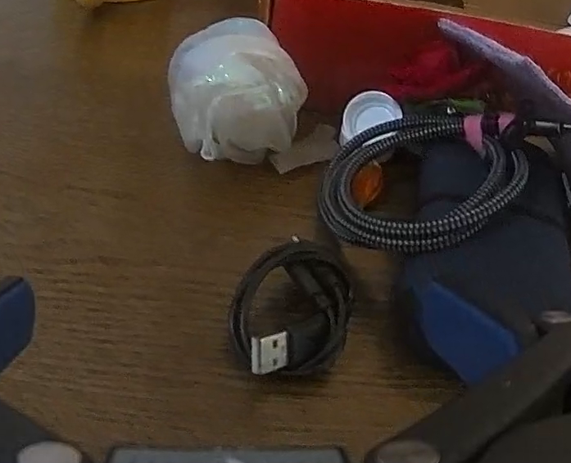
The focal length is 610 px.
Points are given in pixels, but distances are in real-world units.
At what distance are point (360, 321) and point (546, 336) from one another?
0.138m

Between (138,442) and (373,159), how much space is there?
169mm

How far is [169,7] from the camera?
42.3cm

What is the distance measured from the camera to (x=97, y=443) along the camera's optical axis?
17.6 centimetres

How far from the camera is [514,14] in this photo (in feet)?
1.734

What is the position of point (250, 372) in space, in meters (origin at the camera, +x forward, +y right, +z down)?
(0.206, -0.011, 0.049)

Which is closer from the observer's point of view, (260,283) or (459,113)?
(260,283)

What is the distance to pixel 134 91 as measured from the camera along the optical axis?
327 mm

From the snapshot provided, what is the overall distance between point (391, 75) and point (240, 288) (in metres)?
0.159

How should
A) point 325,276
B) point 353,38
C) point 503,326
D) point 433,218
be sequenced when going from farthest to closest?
point 353,38 > point 433,218 > point 325,276 > point 503,326

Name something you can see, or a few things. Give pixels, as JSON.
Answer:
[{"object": "coiled black cable", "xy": [290, 315]}]

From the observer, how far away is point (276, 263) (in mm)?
219

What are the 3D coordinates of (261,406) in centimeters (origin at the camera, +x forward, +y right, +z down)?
(19.6, -0.7, 5.8)

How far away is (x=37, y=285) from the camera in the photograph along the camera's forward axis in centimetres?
21.6

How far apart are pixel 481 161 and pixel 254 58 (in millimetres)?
111

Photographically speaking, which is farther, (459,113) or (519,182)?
(459,113)

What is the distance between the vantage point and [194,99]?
254 mm

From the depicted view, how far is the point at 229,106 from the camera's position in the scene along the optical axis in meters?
0.250
